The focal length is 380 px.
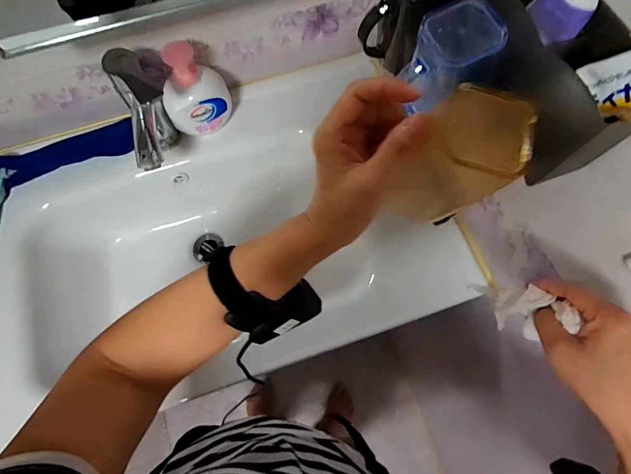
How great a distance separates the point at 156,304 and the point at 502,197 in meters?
0.43

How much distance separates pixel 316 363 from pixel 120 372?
1049mm

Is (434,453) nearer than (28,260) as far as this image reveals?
No

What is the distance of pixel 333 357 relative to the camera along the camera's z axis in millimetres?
1286

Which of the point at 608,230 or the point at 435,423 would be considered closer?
the point at 608,230

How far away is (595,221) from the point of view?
1.233 ft

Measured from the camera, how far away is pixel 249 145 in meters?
0.76

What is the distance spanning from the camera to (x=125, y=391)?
28.9cm

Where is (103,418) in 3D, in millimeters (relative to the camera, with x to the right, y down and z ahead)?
(-149, 126, 275)

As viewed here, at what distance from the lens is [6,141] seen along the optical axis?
0.59 m

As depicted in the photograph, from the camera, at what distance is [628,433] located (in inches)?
11.53

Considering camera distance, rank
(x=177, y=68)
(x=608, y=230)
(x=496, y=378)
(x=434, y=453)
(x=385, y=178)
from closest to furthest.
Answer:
(x=385, y=178) → (x=608, y=230) → (x=177, y=68) → (x=496, y=378) → (x=434, y=453)

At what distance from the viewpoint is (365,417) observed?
1.28 meters

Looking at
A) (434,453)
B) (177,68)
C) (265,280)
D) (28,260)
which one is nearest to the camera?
(265,280)

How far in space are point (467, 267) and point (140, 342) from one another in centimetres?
45.8

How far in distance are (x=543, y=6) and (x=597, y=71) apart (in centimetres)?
6.7

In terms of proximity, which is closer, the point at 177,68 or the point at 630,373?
the point at 630,373

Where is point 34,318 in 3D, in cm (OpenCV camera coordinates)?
(-43.9, 12.6, 59.1)

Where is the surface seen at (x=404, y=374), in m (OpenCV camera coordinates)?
(0.279, 0.427, 1.259)

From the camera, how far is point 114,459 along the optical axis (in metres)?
0.27

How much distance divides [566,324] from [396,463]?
1.07m

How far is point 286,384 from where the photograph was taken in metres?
1.27
